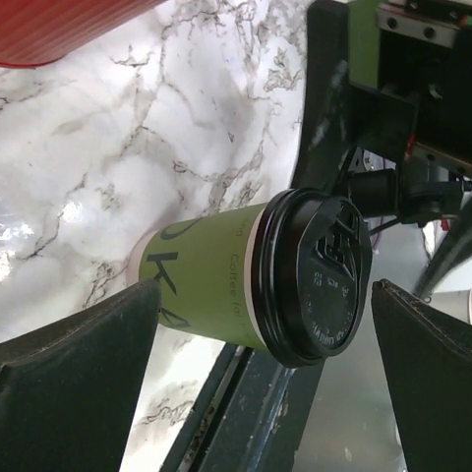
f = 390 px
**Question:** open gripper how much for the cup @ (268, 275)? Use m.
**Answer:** That'd be about 0.076 metres.

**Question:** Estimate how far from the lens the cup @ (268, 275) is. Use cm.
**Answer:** Somewhere near 16.1 centimetres.

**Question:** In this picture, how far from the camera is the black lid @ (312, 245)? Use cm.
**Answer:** It's about 17.0 centimetres away.

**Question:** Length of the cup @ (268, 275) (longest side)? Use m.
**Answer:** It measures roughly 0.124 metres.

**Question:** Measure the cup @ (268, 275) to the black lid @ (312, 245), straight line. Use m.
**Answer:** I'd say 0.024 metres.

